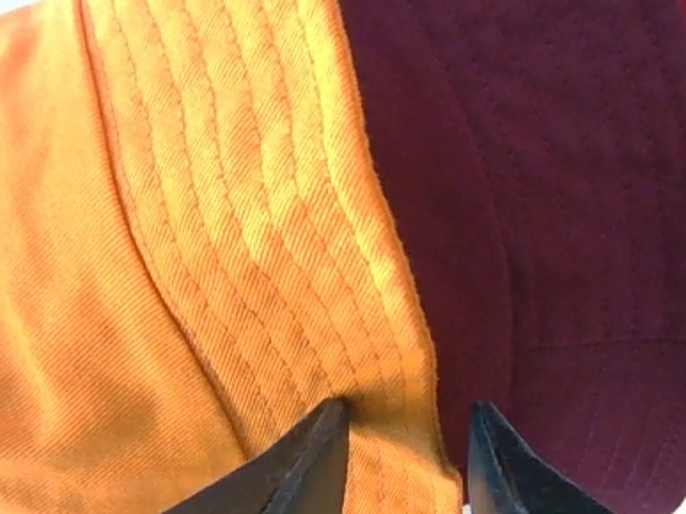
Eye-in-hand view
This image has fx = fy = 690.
Question: If a person has spotted the maroon hat at column 545, row 151, is looking leftward in the picture the right advice for finding the orange hat at column 140, row 257?
Answer: Yes.

Question: If the maroon hat at column 545, row 151 were shoved straight away from the orange hat at column 140, row 257, which way would it slide in the camera's view, right or left?
Answer: Right.

